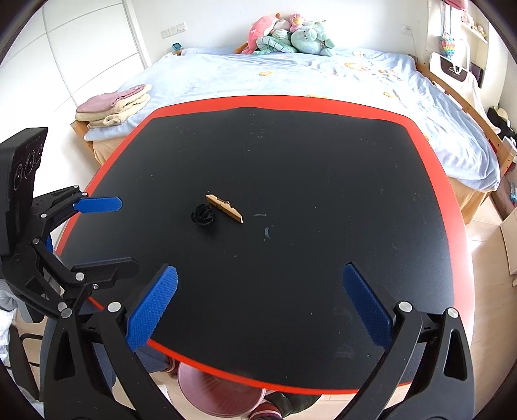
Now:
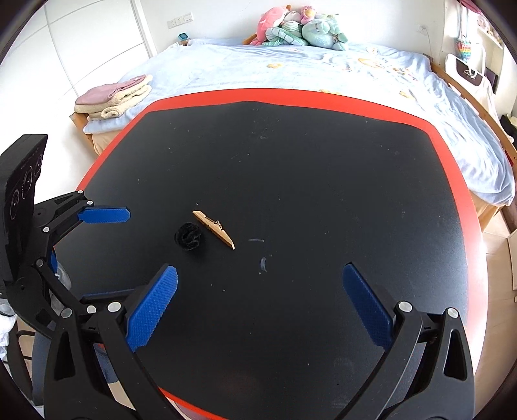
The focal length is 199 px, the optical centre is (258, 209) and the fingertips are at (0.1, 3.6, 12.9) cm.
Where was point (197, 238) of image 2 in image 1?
[212, 215]
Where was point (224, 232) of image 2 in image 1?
[233, 209]
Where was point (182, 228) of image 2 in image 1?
[198, 208]
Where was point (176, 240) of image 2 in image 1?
[193, 217]
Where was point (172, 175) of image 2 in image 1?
[183, 169]
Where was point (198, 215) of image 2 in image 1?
[210, 198]
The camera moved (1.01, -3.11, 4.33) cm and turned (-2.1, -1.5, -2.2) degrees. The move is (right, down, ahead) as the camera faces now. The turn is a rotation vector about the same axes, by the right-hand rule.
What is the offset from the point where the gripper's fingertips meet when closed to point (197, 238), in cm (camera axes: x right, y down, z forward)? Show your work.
Same point in image 1: (212, 215)
Lens distortion: small
Corrected for the turn = (212, 215) rotated by (2.1, 1.5, 2.2) degrees = (217, 206)
Disparity in y = 206 - 238 = -32 px
Pixels from centre = 206 - 209 = -3 px
Depth = (focal length × move down - pixels from centre × move ahead) / disparity = (199 × (-3.11) - (-3) × 4.33) / (-32) = (-618.89 - (-12.99)) / (-32) = -605.9 / (-32) = 18.9 cm
Right of the camera ≈ -6.0 cm
Down from the camera ≈ 2.9 cm
Offset = (right, down, depth) - fingertips = (-6.0, 2.9, 18.9) - (0.1, 3.6, 12.9) = (-6.1, -0.7, 6.0) cm
Between the fingers? no
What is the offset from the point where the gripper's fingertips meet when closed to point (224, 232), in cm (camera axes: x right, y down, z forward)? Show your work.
Same point in image 1: (233, 209)
Lens distortion: small
Corrected for the turn = (233, 209) rotated by (2.1, 1.5, 2.2) degrees = (238, 201)
Disparity in y = 201 - 232 = -31 px
Pixels from centre = 201 - 209 = -8 px
Depth = (focal length × move down - pixels from centre × move ahead) / disparity = (199 × (-3.11) - (-8) × 4.33) / (-31) = (-618.89 - (-34.64)) / (-31) = -584.25 / (-31) = 18.8 cm
Right of the camera = (x - centre x) × depth / focal length = (224 - 258) × 18.8 / 199 = -3.2 cm
Down from the camera = (y - centre y) × depth / focal length = (232 - 209) × 18.8 / 199 = 2.2 cm
Offset = (right, down, depth) - fingertips = (-3.2, 2.2, 18.8) - (0.1, 3.6, 12.9) = (-3.3, -1.4, 5.9) cm
Between the fingers? no
